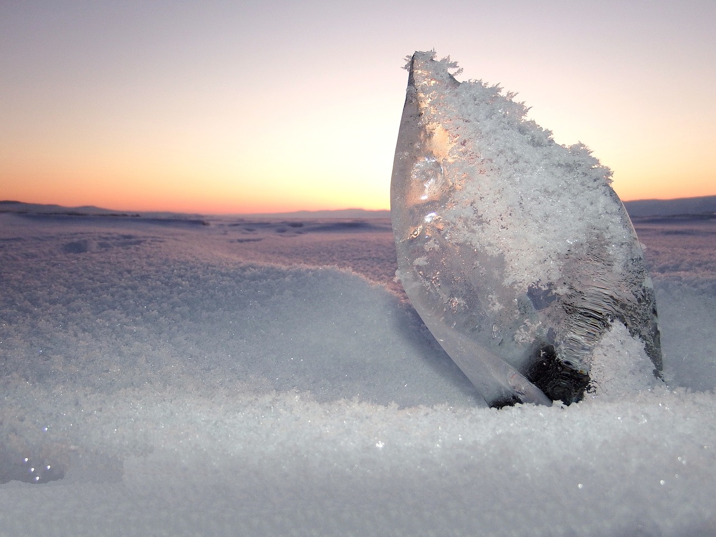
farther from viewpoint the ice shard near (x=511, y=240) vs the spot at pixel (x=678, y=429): the ice shard near (x=511, y=240)
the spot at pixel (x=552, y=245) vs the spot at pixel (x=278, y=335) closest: the spot at pixel (x=552, y=245)
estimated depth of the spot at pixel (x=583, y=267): 12 inches
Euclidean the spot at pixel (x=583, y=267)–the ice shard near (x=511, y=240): 2 inches
